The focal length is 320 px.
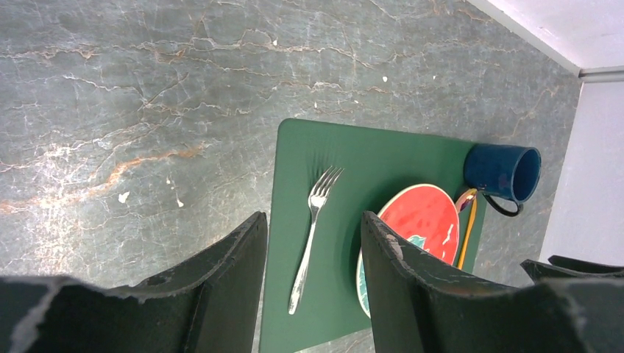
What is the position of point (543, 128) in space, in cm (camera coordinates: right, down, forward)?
(49.1, -10.7, 68.4)

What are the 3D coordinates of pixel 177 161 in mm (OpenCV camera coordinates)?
(-130, -15, 295)

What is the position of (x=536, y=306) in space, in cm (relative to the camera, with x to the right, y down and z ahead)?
(2.5, 1.5, 3.7)

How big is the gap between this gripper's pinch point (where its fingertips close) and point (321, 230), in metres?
0.257

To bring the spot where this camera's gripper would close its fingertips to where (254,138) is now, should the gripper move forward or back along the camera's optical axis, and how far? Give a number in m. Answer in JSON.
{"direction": "forward", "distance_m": 0.182}

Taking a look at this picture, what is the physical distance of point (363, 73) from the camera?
0.392 metres

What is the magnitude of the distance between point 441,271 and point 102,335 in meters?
0.071

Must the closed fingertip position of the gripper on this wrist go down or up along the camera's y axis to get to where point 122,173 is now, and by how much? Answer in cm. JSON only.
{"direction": "up", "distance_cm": 2.2}

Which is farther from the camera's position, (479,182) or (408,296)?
(479,182)

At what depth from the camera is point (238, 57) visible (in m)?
0.307

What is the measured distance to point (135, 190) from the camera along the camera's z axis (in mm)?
280

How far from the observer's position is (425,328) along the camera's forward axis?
0.063m

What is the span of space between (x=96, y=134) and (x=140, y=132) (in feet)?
0.107

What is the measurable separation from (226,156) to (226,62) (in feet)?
0.294

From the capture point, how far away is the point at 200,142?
0.994 ft

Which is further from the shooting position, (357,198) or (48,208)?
(357,198)

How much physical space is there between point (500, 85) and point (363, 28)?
326 millimetres

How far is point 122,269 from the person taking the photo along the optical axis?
0.286 m

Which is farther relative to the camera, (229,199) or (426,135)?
(426,135)

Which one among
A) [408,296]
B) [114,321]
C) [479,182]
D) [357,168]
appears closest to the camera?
[114,321]

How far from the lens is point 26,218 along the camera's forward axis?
24.3 cm

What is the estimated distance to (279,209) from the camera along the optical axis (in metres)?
0.363

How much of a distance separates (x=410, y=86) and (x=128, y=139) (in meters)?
0.348

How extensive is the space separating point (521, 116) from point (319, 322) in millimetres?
544

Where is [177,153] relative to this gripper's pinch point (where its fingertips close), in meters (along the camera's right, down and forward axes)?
(-0.127, -0.041, 0.145)

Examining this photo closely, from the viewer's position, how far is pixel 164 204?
29.6 centimetres

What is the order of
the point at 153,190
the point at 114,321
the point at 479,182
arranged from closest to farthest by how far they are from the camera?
the point at 114,321
the point at 153,190
the point at 479,182
